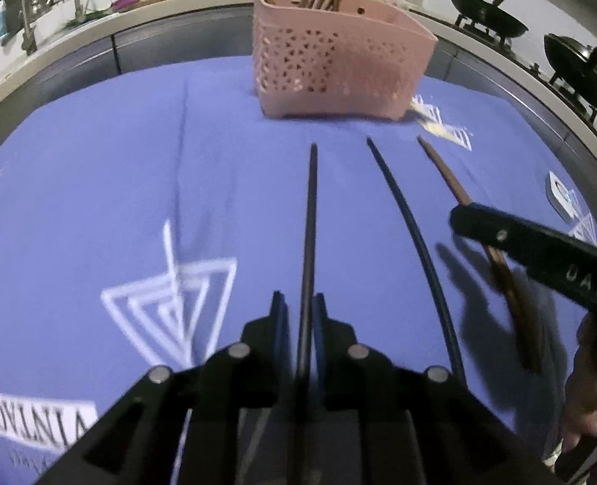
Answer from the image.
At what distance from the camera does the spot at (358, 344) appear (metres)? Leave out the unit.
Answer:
0.083
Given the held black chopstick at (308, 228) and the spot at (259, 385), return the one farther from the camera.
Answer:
held black chopstick at (308, 228)
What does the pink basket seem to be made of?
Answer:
It seems to be made of plastic.
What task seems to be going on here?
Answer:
The gripper seems to be picking up chopsticks one at a time, perhaps to put them in the basket.
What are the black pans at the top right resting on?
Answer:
On a stove
